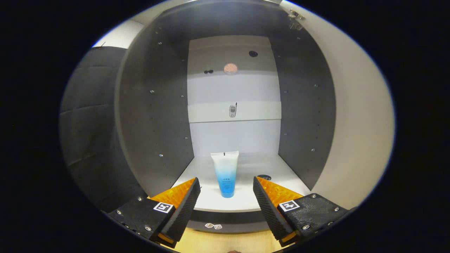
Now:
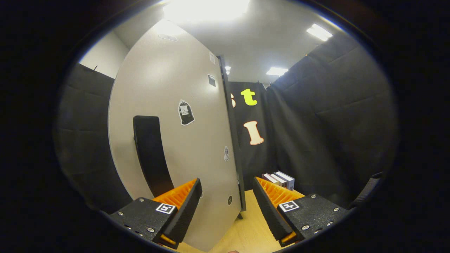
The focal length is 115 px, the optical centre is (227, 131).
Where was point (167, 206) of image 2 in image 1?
on the gripper
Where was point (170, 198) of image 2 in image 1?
on the gripper
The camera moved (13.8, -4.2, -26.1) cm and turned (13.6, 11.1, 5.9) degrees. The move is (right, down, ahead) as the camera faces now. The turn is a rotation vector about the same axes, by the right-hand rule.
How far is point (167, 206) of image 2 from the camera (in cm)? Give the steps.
In image 1: it moves with the camera, so can't triangulate
Estimated depth: about 6.4 cm
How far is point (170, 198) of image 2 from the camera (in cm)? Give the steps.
In image 1: it moves with the camera, so can't triangulate
Estimated depth: about 8.6 cm
